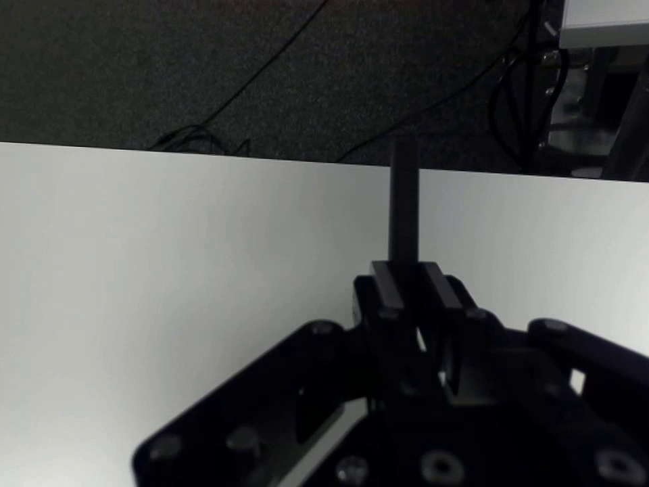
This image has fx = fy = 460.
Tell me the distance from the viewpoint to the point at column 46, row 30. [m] 2.115m
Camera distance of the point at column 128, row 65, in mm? 1806mm
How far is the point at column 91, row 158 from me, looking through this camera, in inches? 21.3in
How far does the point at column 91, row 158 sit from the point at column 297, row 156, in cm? 87.0cm
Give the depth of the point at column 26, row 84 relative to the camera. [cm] 204.6cm
